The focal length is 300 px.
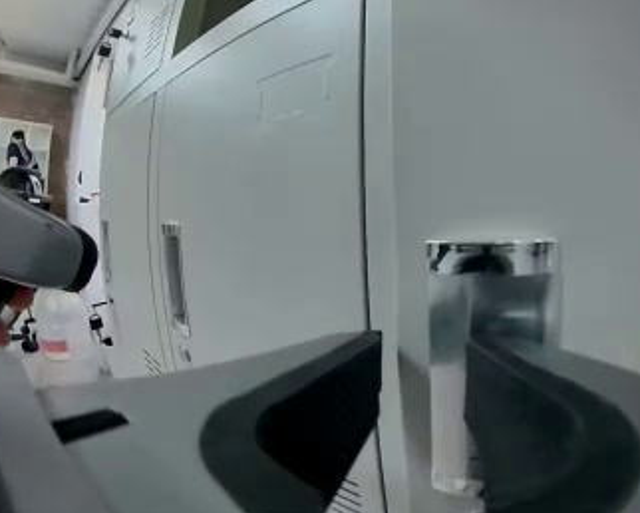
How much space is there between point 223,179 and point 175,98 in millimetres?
134

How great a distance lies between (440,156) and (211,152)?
0.19m

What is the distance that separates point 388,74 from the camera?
0.12 meters

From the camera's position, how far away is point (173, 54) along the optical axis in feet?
0.97

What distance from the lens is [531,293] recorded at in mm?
94

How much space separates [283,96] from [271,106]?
0.01 meters

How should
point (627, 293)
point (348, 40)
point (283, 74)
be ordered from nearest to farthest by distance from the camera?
point (627, 293) < point (348, 40) < point (283, 74)

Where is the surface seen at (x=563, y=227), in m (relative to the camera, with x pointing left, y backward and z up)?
(-0.089, -0.087, 0.007)

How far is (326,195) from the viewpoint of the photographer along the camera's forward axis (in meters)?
0.16

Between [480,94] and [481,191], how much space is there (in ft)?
0.14

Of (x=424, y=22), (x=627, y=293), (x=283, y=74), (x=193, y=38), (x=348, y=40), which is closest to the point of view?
(x=627, y=293)

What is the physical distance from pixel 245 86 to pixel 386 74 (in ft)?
0.39

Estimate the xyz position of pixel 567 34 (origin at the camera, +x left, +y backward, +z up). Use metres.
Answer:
(-0.093, -0.069, 0.086)

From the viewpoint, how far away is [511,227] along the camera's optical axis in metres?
0.10

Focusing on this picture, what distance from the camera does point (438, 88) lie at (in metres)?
0.10

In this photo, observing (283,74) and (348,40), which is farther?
(283,74)

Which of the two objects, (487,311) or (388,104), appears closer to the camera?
(487,311)

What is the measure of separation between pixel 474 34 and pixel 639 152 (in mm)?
86

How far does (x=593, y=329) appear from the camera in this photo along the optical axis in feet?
0.29

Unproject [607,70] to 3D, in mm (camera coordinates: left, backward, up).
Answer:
(-106, -64, 68)

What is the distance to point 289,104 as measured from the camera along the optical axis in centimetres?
17.1

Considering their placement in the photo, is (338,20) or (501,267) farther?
(338,20)

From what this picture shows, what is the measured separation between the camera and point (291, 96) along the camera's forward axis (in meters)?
0.17
